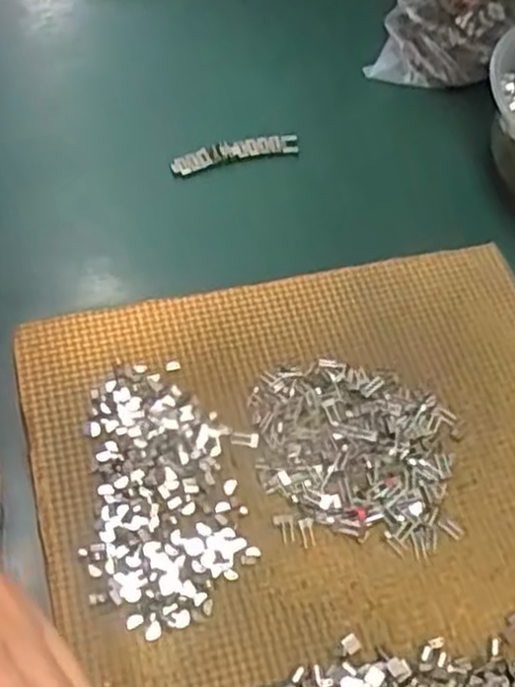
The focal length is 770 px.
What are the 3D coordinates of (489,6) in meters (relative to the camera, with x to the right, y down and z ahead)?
(0.133, -0.194, 0.453)

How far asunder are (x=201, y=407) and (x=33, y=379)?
8.1cm

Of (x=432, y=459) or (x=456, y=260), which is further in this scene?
(x=456, y=260)

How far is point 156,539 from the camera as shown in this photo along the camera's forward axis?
0.33m

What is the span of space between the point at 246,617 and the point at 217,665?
0.02 metres

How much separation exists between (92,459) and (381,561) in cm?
13.4

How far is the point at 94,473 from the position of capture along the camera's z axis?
33.7cm

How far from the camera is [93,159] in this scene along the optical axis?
1.447ft

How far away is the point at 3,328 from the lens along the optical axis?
0.37 meters

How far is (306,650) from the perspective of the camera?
0.32m

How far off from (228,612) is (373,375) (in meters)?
0.13

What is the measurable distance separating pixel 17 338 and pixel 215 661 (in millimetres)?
174

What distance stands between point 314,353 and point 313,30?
23.7 cm

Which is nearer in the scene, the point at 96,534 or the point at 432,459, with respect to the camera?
the point at 96,534

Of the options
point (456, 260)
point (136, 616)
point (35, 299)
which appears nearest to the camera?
point (136, 616)

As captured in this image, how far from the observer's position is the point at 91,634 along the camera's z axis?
305mm

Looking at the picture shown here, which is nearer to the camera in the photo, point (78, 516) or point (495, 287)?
point (78, 516)

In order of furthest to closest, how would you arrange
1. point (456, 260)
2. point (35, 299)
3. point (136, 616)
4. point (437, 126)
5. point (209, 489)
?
point (437, 126)
point (456, 260)
point (35, 299)
point (209, 489)
point (136, 616)

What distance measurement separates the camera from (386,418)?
366 millimetres

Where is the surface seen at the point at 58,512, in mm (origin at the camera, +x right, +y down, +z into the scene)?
(-86, 73, 327)

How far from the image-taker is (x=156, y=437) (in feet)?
1.13

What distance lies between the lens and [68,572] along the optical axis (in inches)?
12.42

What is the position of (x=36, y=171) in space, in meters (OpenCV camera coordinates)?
(-0.127, -0.098, 0.430)
